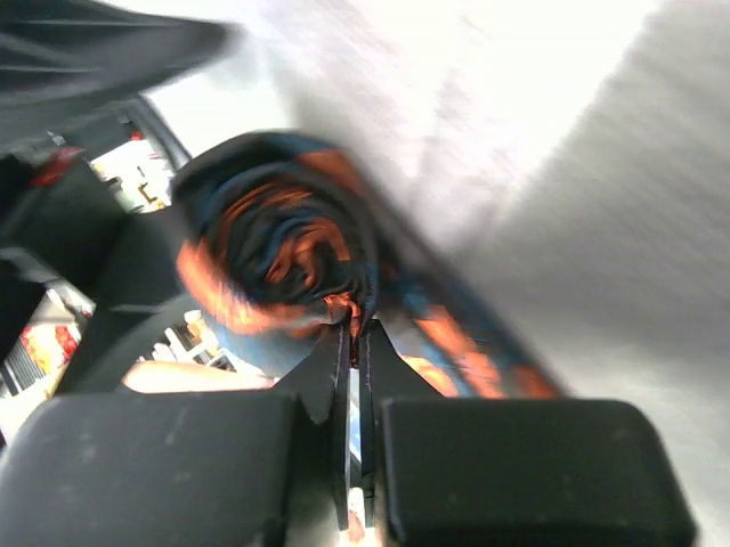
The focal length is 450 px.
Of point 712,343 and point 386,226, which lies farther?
point 386,226

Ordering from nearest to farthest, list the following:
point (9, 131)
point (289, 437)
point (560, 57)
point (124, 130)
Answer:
point (289, 437), point (560, 57), point (9, 131), point (124, 130)

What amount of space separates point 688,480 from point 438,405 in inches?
3.38

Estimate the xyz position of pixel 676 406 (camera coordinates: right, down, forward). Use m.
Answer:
(0.055, 0.024, 0.079)

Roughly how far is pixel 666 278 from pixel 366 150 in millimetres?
75

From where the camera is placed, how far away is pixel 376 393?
3.24 inches

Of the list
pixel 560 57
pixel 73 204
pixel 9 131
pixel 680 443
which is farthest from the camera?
pixel 73 204

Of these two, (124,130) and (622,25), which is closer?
(622,25)

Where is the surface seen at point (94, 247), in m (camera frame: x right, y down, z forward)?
(-0.116, -0.011, 0.188)

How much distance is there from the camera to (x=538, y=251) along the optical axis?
0.278 feet

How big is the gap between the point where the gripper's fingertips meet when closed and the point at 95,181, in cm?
13.2

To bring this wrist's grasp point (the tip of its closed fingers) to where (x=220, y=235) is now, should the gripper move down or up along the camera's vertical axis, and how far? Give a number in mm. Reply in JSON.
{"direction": "up", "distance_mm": 29}

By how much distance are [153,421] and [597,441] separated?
0.033 m

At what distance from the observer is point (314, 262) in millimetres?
130

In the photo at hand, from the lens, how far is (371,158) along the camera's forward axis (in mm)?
117

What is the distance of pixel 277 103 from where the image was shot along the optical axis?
0.476 feet

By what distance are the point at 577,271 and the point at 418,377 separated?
37 millimetres

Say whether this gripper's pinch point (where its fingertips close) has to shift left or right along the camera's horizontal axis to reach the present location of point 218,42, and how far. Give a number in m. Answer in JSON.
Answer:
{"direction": "left", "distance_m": 0.039}

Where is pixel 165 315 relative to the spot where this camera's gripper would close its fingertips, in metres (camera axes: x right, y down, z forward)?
(-0.078, -0.001, 0.031)

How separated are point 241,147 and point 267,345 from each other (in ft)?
0.191

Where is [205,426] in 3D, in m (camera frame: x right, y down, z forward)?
(-0.012, 0.012, 0.033)

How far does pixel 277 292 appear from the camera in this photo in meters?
0.128

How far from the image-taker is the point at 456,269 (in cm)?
11.4

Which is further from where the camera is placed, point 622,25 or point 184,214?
point 184,214

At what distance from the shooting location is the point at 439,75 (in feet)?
0.257

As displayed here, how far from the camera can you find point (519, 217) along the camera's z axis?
8.3 cm

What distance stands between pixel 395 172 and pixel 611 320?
0.059 m
